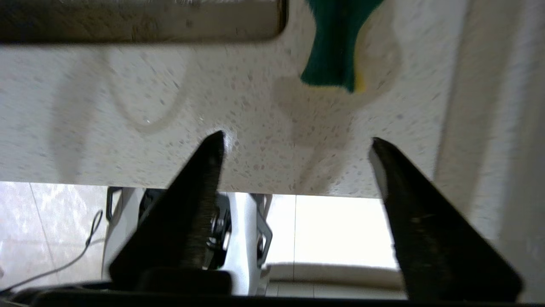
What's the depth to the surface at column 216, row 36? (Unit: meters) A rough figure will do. 0.18 meters
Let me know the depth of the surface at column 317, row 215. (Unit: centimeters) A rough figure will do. 99 centimeters
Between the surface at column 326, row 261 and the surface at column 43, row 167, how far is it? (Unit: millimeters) 958 millimeters
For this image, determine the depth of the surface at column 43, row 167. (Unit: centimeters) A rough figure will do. 21 centimeters
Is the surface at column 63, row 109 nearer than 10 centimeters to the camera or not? No
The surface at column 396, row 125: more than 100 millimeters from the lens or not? Yes
